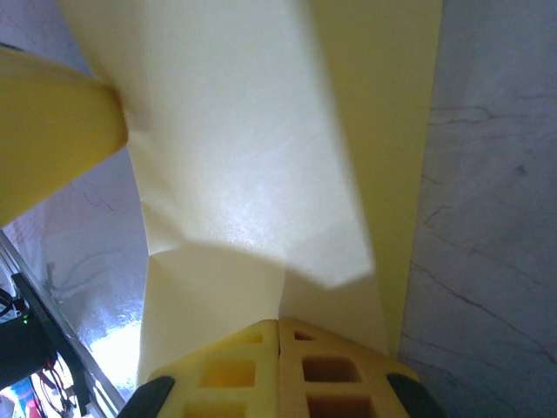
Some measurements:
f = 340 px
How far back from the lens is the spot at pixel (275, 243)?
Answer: Around 84 mm.
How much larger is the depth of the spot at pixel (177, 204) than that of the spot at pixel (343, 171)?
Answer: I'd say 43 mm.
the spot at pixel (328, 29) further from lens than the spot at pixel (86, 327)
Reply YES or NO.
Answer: NO
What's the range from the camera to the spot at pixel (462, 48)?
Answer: Depth: 48 mm.
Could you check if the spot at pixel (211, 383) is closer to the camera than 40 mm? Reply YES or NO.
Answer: NO
